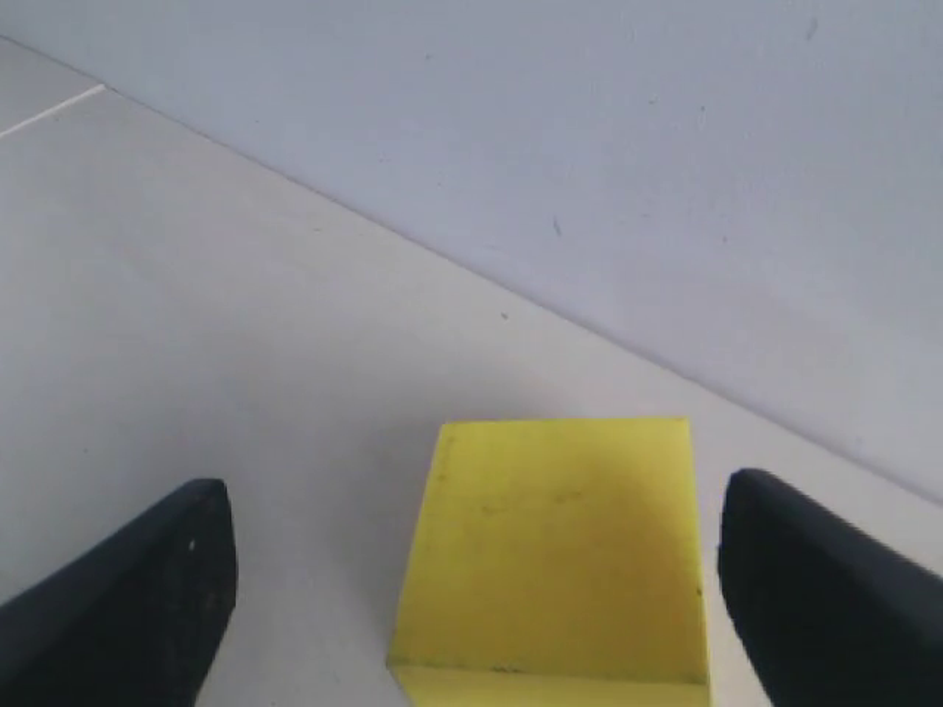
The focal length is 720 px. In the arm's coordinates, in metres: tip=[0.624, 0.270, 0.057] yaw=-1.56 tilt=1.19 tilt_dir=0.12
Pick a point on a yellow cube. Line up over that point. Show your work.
Yellow cube: pixel (551, 553)
Going straight down, the gripper lands at: (506, 591)
Offset right in the image ≈ 0.009 m
Offset up in the image ≈ 0.007 m
Image right, in the arm's axes = (cos(yaw), sin(yaw)) = (cos(-1.56), sin(-1.56)) = (0.011, -1.000)
Image up, in the arm's axes = (-sin(yaw), cos(yaw)) = (1.000, 0.011)
Move = offset right × image right + offset up × image up = 0.009 × (0.011, -1.000) + 0.007 × (1.000, 0.011) = (0.007, -0.009) m
Goal = tip + move = (0.624, 0.270) + (0.007, -0.009) = (0.631, 0.261) m
Length of the move = √(0.007² + (-0.009)²) = 0.011 m
Lined up before moving (within 0.02 m)? 0.011 < 0.02, so yes
